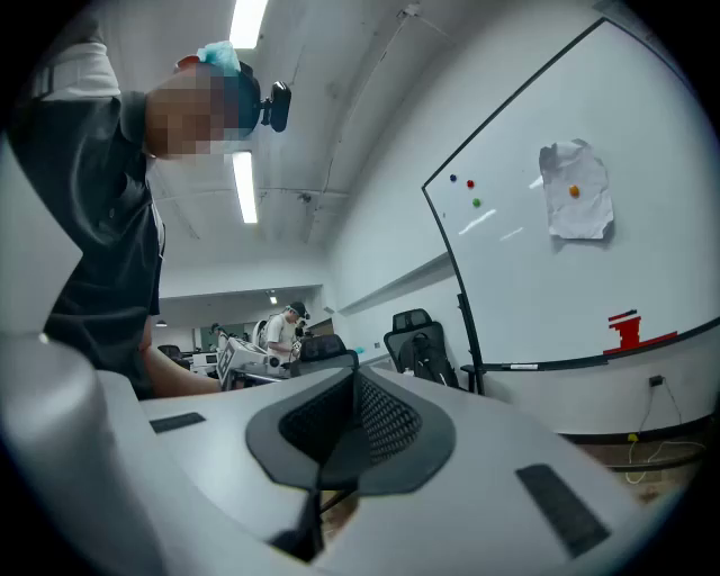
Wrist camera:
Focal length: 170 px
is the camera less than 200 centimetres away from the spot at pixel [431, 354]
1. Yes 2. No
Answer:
1.
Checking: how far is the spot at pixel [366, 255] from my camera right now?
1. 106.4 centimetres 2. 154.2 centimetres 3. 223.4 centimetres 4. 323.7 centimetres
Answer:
3.
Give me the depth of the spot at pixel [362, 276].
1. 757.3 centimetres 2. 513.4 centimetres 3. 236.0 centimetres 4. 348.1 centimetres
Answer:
3.
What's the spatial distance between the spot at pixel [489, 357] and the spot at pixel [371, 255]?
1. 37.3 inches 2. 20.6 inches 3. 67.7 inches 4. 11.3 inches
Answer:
3.
